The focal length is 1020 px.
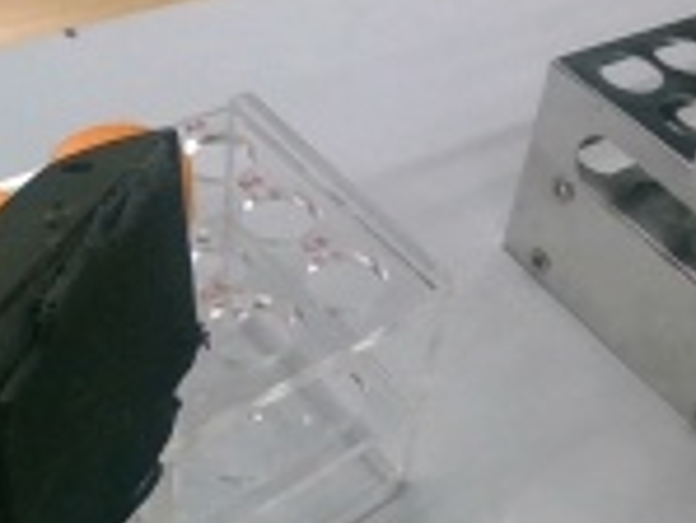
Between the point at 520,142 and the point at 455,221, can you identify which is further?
the point at 520,142

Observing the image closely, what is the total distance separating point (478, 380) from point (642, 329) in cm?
4.9

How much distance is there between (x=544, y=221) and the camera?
0.307m

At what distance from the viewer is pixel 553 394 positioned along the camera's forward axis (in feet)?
0.947

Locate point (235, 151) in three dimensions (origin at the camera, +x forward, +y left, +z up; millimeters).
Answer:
(240, 25, 26)

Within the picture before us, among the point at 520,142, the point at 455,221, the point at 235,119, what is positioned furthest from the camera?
the point at 520,142

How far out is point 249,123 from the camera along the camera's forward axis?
0.812 feet

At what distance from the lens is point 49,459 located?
7.5 centimetres

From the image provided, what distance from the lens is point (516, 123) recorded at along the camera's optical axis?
0.380 m

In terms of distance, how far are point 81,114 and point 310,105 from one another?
0.079m

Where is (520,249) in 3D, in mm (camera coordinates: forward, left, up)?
(323, -56, 4)

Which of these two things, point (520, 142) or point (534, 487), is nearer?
point (534, 487)

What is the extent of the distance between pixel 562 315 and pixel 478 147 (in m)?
0.084

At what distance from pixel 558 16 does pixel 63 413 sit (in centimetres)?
40.4

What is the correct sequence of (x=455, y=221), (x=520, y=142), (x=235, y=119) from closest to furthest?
(x=235, y=119) → (x=455, y=221) → (x=520, y=142)

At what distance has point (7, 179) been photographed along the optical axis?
1.095 feet

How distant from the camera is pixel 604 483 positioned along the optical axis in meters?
0.268

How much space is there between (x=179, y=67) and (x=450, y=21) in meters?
0.119

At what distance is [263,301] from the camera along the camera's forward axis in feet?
0.690

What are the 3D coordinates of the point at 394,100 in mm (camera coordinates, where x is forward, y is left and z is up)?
(384, -19, 62)

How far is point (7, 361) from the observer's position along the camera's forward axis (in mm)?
69

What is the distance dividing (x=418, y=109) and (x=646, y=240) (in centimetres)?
13.2
